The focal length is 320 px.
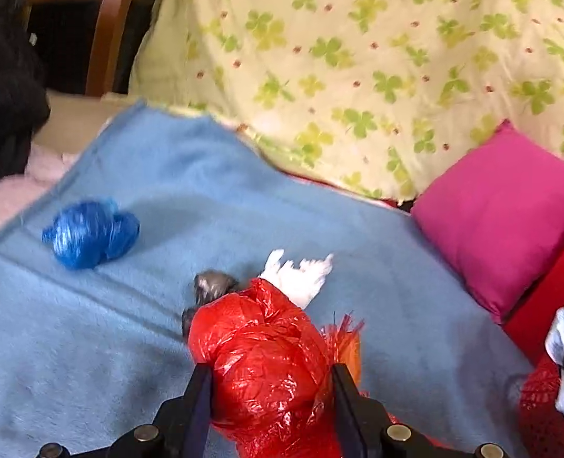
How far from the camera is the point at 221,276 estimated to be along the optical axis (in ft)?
0.929

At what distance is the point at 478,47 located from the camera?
2.141ft

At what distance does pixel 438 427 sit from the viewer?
9.16 inches

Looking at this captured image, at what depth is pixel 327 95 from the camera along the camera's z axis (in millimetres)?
876

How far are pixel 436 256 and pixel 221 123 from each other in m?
0.499

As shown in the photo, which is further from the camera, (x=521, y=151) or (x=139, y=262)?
(x=521, y=151)

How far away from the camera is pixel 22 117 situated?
40.0 cm

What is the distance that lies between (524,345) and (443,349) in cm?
22.3

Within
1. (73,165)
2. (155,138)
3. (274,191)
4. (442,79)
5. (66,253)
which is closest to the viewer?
(66,253)

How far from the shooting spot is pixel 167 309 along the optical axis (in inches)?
10.83

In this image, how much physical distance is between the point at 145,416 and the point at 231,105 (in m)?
0.768

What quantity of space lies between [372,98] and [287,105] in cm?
27.2

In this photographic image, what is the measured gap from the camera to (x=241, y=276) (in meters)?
0.349

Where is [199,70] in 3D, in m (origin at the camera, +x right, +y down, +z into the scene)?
(-0.236, -0.484, 0.864)

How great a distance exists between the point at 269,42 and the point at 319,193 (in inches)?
19.92

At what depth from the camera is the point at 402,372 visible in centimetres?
28.4

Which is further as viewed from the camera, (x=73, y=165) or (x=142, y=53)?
(x=142, y=53)

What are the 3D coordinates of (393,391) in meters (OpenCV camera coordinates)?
(0.107, 0.147, 0.261)

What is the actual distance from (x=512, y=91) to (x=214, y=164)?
2.477 ft

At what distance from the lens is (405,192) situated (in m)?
0.879

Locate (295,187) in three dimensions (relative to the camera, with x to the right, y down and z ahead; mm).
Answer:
(27, -84, 648)

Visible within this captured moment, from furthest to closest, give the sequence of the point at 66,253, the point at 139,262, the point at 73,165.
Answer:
the point at 73,165
the point at 139,262
the point at 66,253

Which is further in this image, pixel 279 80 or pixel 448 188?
pixel 279 80
